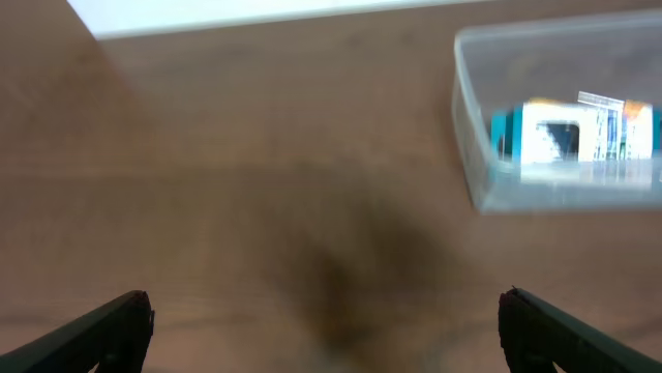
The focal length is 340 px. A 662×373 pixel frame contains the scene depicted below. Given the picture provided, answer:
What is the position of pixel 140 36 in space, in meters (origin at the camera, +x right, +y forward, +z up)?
(-0.375, 0.645, 0.291)

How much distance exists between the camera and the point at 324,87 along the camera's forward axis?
49.2 centimetres

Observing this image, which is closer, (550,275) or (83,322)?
(83,322)

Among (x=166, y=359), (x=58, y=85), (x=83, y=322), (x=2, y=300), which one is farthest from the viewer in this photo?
(x=58, y=85)

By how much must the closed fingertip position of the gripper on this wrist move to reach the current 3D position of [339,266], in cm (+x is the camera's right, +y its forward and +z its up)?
(0.7, 24.0, -4.6)

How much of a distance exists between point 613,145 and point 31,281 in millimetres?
623

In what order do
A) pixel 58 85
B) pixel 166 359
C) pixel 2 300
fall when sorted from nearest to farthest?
1. pixel 166 359
2. pixel 2 300
3. pixel 58 85

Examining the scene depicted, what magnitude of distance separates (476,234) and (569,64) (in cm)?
23.6

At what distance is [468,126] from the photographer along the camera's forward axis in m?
0.316

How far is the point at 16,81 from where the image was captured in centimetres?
51.9

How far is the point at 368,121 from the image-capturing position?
0.444 metres

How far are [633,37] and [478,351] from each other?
1.218 feet

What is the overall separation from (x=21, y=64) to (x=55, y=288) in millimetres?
396

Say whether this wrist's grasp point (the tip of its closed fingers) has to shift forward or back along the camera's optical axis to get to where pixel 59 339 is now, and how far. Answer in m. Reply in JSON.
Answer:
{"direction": "back", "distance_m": 0.030}

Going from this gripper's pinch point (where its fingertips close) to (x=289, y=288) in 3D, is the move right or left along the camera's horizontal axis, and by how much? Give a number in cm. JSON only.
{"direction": "left", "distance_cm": 4.3}

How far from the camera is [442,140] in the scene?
41.0 centimetres

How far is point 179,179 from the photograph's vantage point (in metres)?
0.427

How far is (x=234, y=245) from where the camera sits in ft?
1.192

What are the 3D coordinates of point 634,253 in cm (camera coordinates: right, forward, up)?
(27.9, 30.8, -6.1)

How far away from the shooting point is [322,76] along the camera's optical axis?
0.509m

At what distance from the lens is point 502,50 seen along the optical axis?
0.369 meters

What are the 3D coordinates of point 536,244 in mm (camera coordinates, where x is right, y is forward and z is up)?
(197, 324, -55)

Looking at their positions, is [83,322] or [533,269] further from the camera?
[533,269]

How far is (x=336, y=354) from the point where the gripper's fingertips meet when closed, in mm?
225

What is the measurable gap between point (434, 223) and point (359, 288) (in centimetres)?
10.4

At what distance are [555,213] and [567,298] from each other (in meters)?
0.087

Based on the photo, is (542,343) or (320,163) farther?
(320,163)
